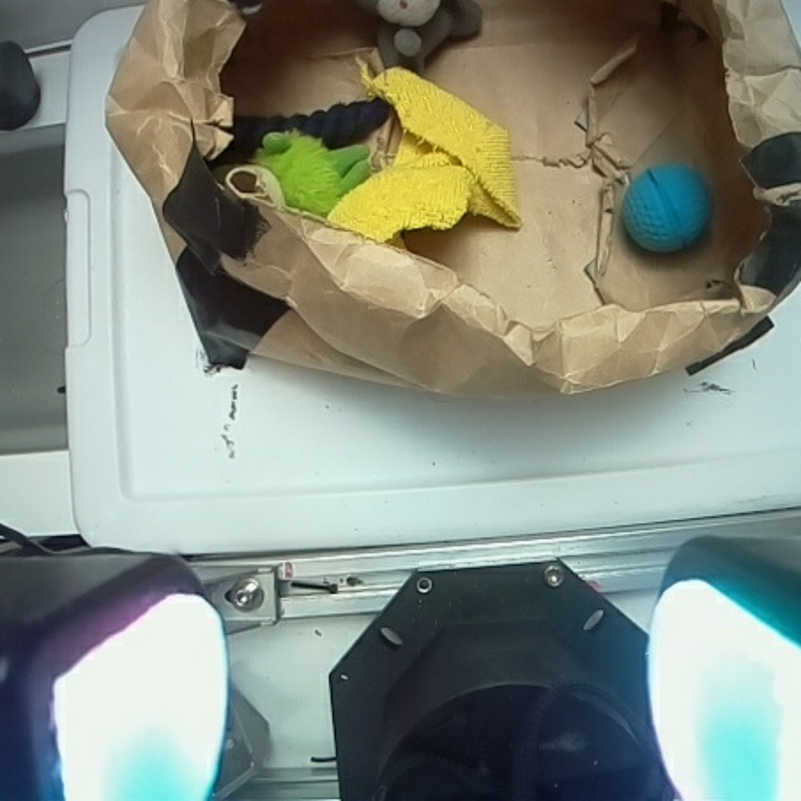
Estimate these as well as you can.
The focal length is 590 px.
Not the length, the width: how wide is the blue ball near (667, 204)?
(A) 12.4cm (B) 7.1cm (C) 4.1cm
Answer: C
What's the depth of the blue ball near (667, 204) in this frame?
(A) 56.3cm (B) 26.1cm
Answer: B
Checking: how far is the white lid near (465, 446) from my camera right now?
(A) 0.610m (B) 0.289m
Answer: B
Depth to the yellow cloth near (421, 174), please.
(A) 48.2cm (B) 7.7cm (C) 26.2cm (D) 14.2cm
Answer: C
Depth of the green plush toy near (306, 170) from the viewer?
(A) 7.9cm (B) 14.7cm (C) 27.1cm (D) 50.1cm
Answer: C
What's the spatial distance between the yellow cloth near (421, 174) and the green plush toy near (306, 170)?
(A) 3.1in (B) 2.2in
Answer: B
